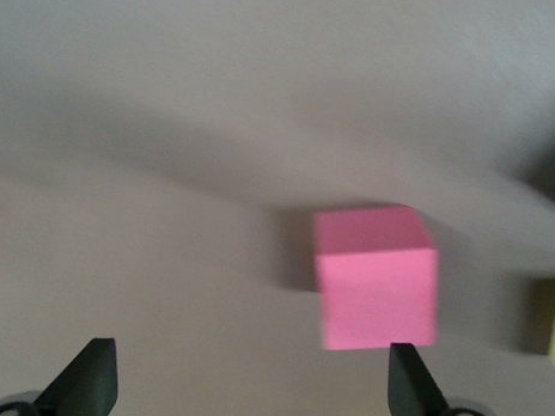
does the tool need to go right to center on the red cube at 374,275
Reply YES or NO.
YES
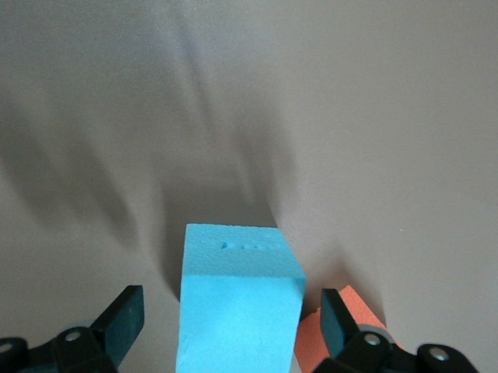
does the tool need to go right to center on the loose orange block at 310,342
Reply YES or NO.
YES
